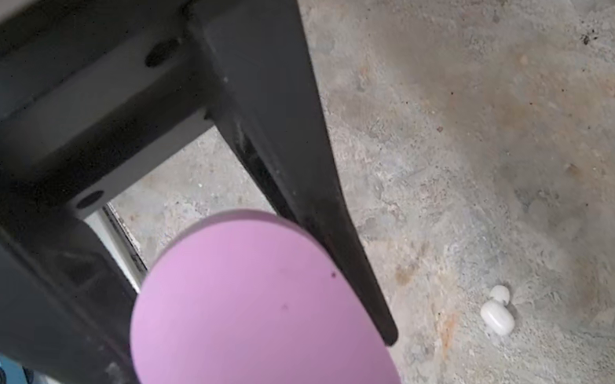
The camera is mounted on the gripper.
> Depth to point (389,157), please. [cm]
Around 35.5 cm.
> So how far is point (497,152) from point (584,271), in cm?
8.8 cm
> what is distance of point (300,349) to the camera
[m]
Maybe 0.096 m.
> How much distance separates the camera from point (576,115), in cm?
32.6 cm, roughly.
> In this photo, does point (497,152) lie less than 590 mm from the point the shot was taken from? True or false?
True
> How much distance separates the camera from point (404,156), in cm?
Looks like 35.2 cm.
